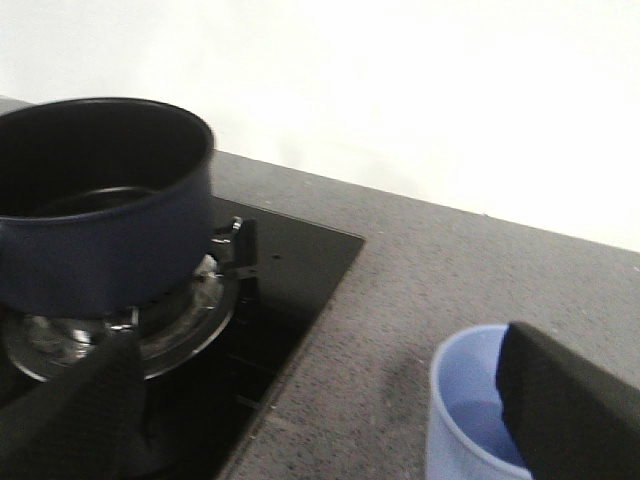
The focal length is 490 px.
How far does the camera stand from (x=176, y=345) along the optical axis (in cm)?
36.0

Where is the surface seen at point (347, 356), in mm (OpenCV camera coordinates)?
(18, 97, 374)

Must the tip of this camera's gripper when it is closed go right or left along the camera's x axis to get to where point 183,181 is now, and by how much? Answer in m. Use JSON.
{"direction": "left", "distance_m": 0.085}

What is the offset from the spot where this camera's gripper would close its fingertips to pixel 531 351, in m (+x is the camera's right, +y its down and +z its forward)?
(0.041, -0.007, -0.017)

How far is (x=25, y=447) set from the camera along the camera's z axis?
71 millimetres

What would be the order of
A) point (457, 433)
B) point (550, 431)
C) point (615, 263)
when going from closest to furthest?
point (550, 431)
point (457, 433)
point (615, 263)

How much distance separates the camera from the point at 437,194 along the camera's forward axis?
55.3cm

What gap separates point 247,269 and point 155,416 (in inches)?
6.00

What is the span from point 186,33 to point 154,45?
0.053m

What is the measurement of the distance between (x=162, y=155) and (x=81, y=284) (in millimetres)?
145

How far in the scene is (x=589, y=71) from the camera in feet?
1.403

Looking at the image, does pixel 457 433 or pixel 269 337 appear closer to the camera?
pixel 457 433

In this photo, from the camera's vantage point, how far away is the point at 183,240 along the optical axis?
1.034 ft

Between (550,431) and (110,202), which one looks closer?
(550,431)

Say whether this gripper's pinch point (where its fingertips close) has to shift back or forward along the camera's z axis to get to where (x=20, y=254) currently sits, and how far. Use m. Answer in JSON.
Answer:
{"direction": "forward", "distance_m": 0.154}

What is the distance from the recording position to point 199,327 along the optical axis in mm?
375

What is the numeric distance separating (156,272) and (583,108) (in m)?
0.390

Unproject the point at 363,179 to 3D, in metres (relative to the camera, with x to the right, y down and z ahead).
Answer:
(0.047, -0.060, 0.582)

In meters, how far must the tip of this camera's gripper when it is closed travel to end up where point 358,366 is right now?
0.260

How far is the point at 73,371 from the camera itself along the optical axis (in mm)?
92

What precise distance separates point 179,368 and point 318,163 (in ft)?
1.037

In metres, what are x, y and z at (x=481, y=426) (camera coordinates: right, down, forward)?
(0.091, 0.114, 0.286)

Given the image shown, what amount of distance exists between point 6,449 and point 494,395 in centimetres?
26.1

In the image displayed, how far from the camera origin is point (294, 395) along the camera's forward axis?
34.4 cm

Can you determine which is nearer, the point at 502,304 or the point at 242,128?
the point at 502,304

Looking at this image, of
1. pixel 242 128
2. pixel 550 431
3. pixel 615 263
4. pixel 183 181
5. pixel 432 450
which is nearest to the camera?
pixel 550 431

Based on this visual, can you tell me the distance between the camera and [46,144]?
1.268 ft
